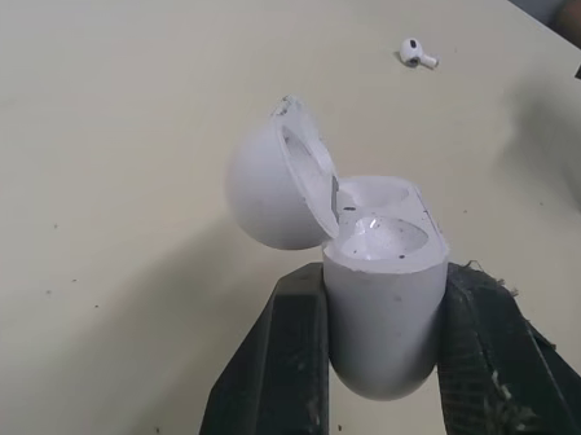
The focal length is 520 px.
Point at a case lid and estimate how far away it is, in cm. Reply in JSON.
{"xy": [280, 189], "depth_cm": 8.0}
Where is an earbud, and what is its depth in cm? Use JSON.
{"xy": [412, 56], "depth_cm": 31.8}
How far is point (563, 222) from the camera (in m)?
0.28
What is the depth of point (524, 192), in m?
0.28
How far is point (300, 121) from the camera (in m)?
0.09
